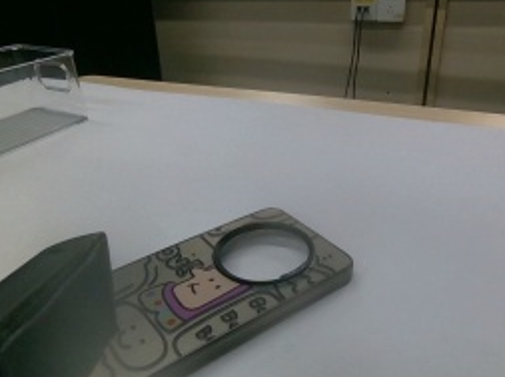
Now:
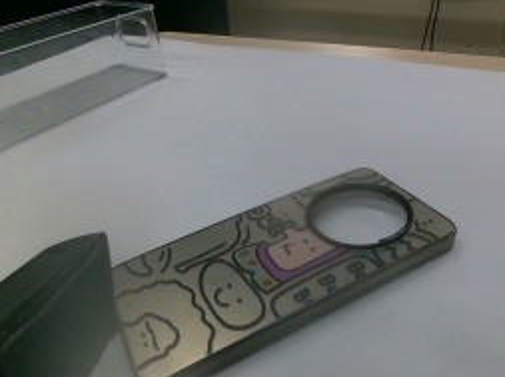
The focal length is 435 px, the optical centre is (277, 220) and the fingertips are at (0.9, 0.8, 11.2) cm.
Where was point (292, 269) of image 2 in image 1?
[197, 308]
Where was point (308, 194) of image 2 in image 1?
[217, 234]
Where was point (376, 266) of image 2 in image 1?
[277, 301]
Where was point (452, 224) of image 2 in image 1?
[349, 258]
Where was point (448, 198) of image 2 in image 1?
[350, 235]
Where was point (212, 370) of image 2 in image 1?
out of view
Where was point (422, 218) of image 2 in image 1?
[322, 253]
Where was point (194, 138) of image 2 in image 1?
[110, 181]
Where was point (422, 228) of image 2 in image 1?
[321, 263]
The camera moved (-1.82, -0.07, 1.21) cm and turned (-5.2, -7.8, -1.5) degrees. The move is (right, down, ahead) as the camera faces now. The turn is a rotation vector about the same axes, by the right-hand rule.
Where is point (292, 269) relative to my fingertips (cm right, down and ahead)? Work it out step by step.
In image 1: (197, 308)
Lens distortion: small
Without the rotation = (197, 308) rotated by (5.2, 7.8, 1.5) degrees = (256, 265)
Parallax in x = 256 - 292 = -36 px
Pixels from centre = 256 - 277 = -21 px
Depth = (focal length * move right - pixels from centre * move ahead) / parallax = (435 * (-1.82) - (-21) * 1.21) / (-36) = (-791.7 - (-25.41)) / (-36) = -766.29 / (-36) = 21.3 cm
Right of the camera = (x - centre x) * depth / focal length = (292 - 277) * 21.3 / 435 = 0.7 cm
Down from the camera = (y - centre y) * depth / focal length = (269 - 220) * 21.3 / 435 = 2.4 cm
Offset = (right, down, depth) - fingertips = (0.7, 2.4, 21.3) - (0.9, 0.8, 11.2) = (-0.2, 1.6, 10.1) cm
Between the fingers? no
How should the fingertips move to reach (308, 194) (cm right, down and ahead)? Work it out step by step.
In image 1: (217, 234)
Lens distortion: small
Without the rotation = (217, 234) rotated by (5.2, 7.8, 1.5) degrees = (277, 194)
Parallax in x = 277 - 308 = -31 px
Pixels from centre = 277 - 277 = 0 px
Depth = (focal length * move right - pixels from centre * move ahead) / parallax = (435 * (-1.82) - 0 * 1.21) / (-31) = (-791.7 - 0) / (-31) = -791.7 / (-31) = 25.5 cm
Right of the camera = (x - centre x) * depth / focal length = (308 - 277) * 25.5 / 435 = 1.8 cm
Down from the camera = (y - centre y) * depth / focal length = (194 - 220) * 25.5 / 435 = -1.5 cm
Offset = (right, down, depth) - fingertips = (1.8, -1.5, 25.5) - (0.9, 0.8, 11.2) = (0.9, -2.3, 14.3) cm
Between the fingers? no
